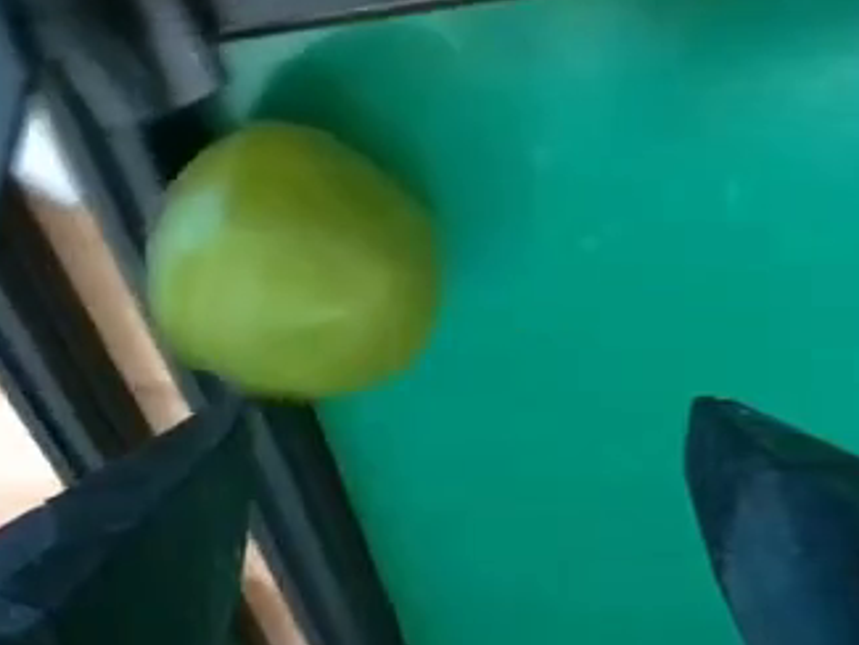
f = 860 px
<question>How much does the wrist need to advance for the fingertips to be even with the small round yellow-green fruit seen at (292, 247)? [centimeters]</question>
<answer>Around 3.3 cm to go.</answer>
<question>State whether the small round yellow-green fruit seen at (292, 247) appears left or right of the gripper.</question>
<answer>Left, that's it.</answer>
